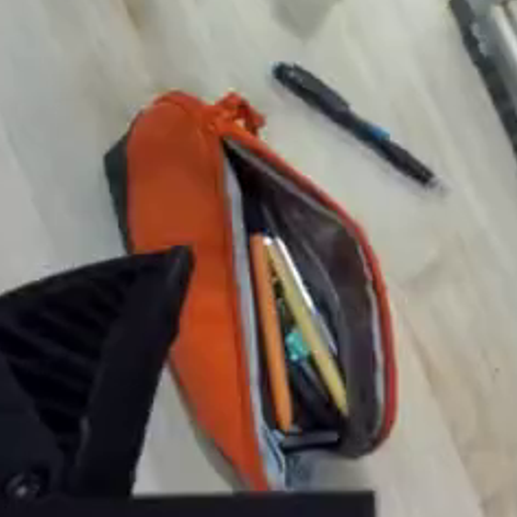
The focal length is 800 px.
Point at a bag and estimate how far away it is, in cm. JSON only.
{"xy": [211, 198], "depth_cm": 40.8}
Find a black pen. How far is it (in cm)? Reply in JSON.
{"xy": [294, 77], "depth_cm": 52.3}
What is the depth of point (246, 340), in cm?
40.7
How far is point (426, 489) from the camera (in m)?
0.496
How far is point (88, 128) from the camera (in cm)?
47.5
